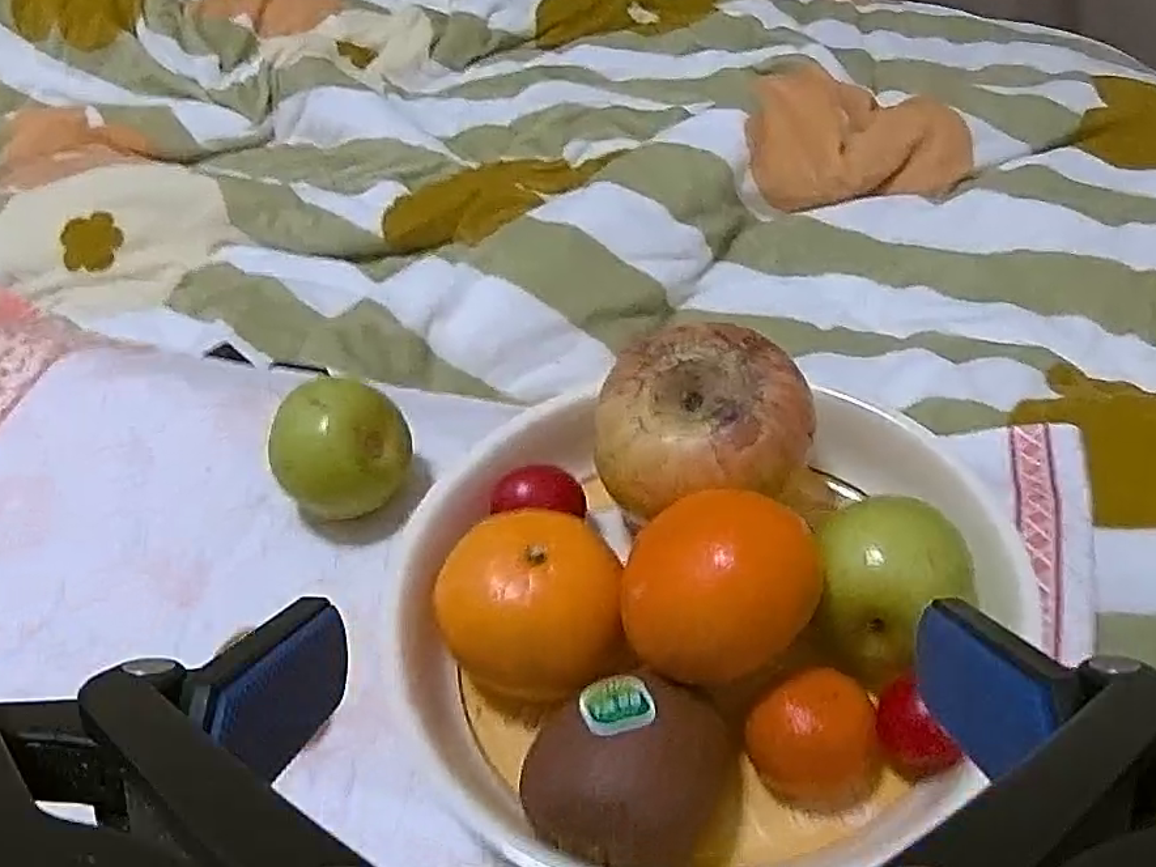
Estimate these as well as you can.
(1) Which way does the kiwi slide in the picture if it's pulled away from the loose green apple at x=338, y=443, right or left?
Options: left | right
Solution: right
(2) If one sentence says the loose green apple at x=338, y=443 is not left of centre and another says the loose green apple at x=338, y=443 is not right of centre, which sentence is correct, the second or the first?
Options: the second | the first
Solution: the second
